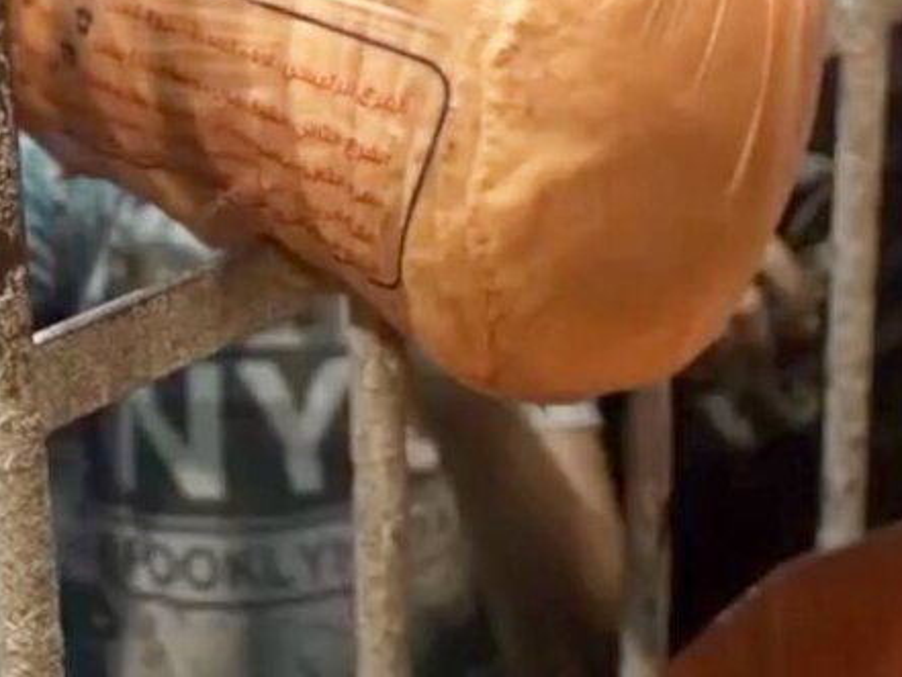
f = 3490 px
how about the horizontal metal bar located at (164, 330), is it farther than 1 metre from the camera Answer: Yep
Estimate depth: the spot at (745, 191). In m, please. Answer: 1.54 metres
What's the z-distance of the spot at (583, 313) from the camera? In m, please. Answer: 1.51 metres
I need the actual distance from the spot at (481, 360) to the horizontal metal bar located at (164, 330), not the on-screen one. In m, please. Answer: 0.14 metres
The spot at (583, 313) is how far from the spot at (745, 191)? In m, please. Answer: 0.09 metres
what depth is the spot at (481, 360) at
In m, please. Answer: 1.51 metres
